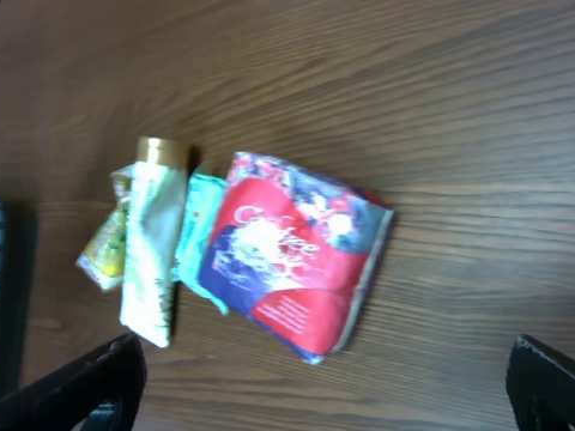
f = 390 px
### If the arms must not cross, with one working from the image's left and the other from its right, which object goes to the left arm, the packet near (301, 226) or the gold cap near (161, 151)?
the gold cap

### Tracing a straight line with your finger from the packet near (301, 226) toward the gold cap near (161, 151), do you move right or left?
left

